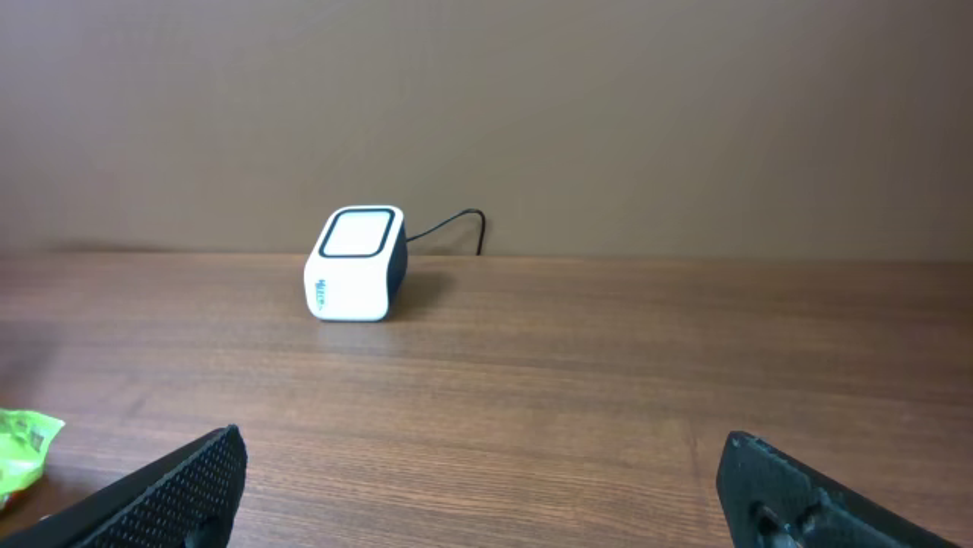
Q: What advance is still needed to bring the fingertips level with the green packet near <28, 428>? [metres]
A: 0.173 metres
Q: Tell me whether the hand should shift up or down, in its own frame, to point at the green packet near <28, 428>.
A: down
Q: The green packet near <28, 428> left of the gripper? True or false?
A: true
